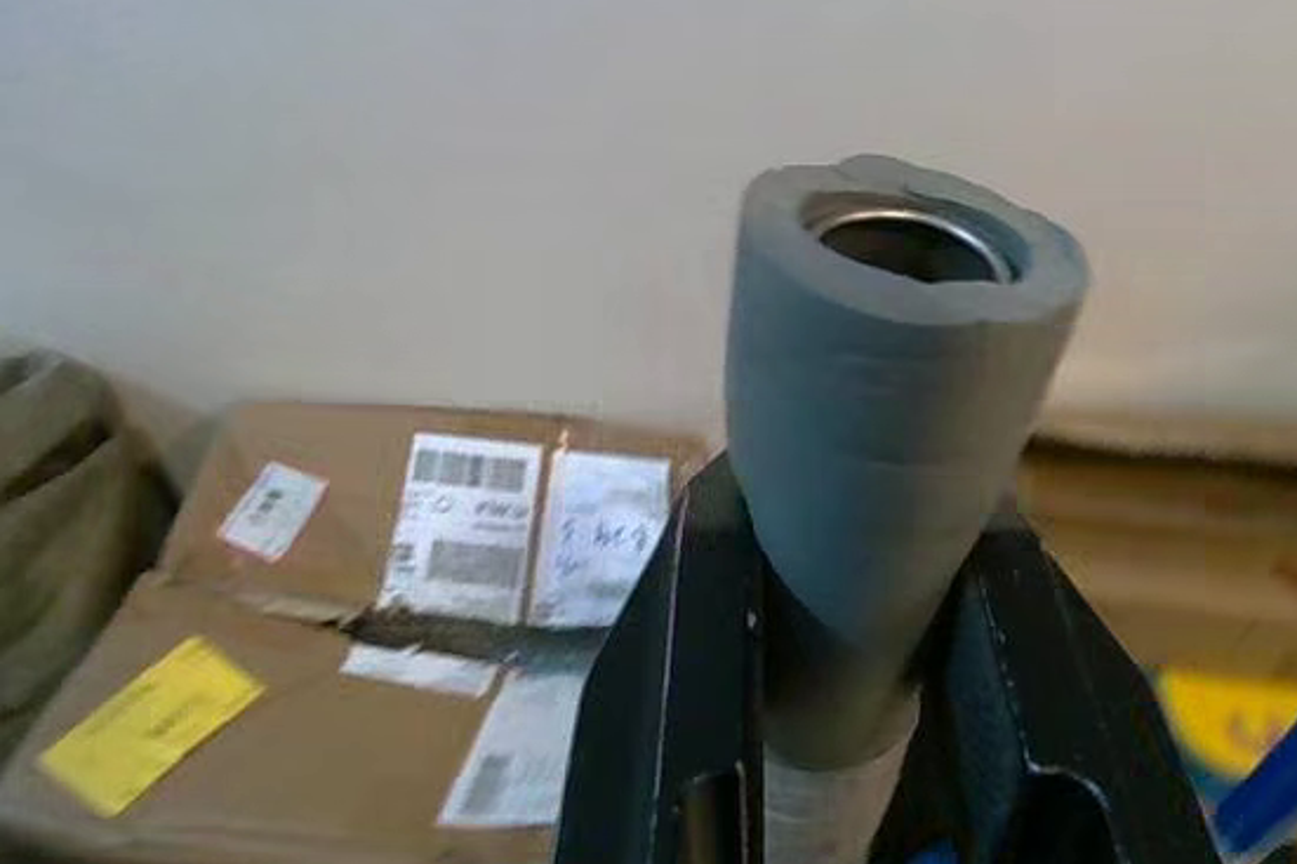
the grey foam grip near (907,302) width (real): 0.9 in
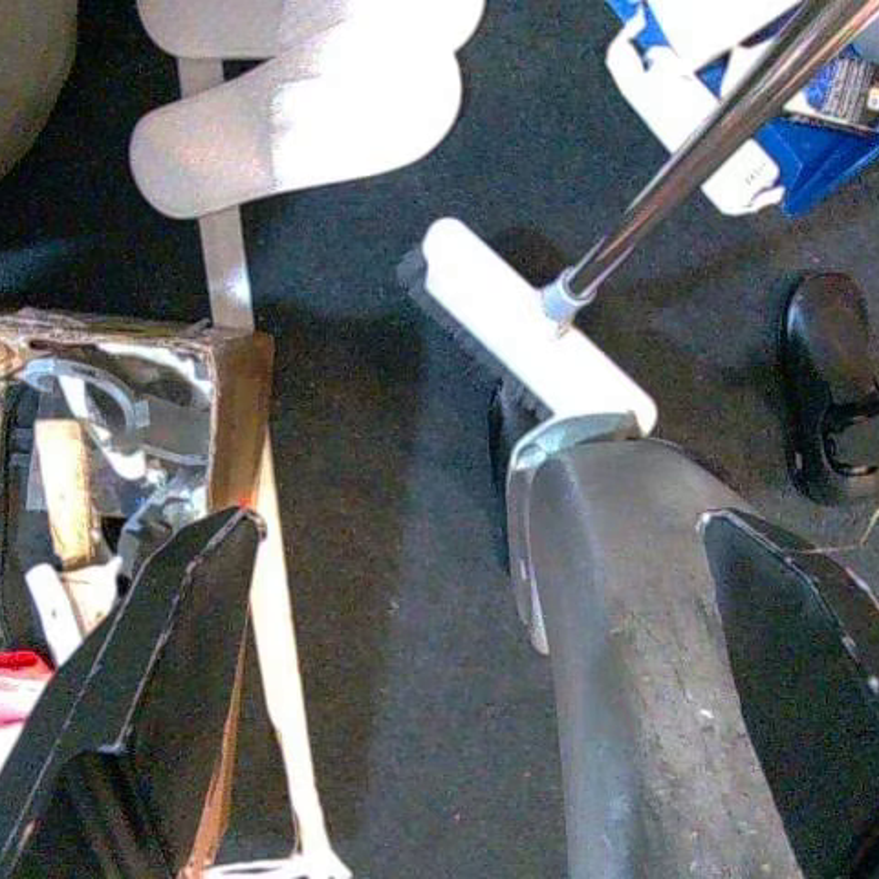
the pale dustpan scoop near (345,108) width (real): 3.8 in
